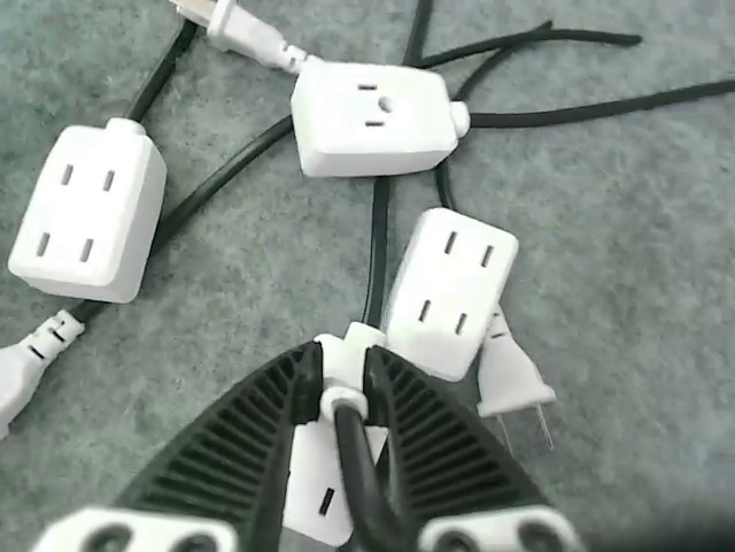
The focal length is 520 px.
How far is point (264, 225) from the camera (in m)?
0.175
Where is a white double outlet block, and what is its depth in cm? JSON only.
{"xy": [450, 289], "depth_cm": 15.7}
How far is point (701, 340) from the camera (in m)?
0.192
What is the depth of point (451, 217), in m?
0.159
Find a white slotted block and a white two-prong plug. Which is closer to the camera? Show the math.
White slotted block: pixel (323, 500), depth ~ 14.1 cm
White two-prong plug: pixel (511, 385), depth ~ 16.3 cm
Comparison: 14.1 < 16.3
Closer to the camera: white slotted block
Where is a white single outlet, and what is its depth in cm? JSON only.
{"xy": [373, 119], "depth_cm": 16.2}
